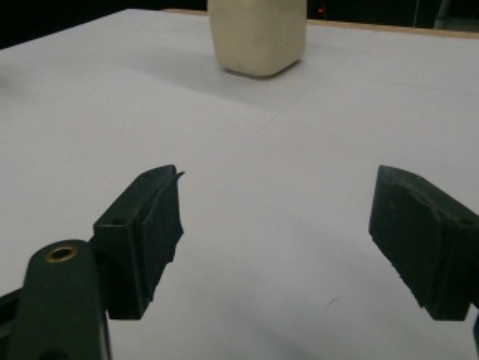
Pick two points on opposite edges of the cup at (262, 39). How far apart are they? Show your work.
Real size ~ 9.3 cm
Edge pixels: (213, 39), (304, 39)
Size in pixels = 304 - 213 = 91 px
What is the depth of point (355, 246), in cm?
16.4
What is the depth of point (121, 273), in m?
0.07
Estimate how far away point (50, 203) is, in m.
0.21
